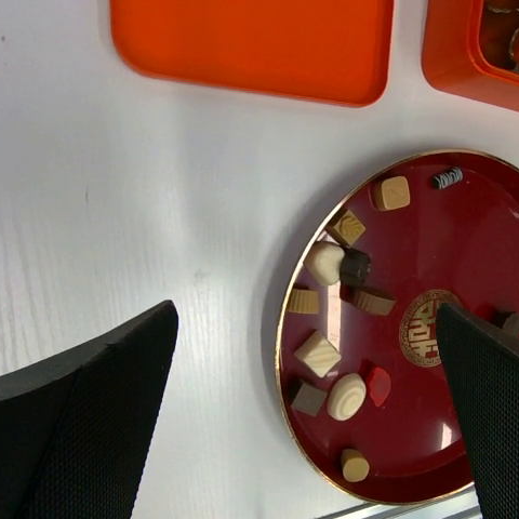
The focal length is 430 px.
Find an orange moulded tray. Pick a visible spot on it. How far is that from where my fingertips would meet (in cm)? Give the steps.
Where the fingertips would meet: pixel (306, 314), depth: about 14.9 cm
Orange moulded tray: pixel (320, 51), depth: about 30.0 cm
Forward = object depth - fingertip depth = 30.0 - 14.9 = 15.1 cm
Right of the fingertips: about 0.7 cm
Down from the fingertips: about -16.8 cm
Total distance = sqrt(forward^2 + right^2 + down^2) = sqrt(15.1^2 + 0.7^2 + (-16.8)^2) = 22.6 cm
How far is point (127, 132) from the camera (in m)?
0.26
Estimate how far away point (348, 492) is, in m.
0.33
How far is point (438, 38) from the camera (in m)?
0.31
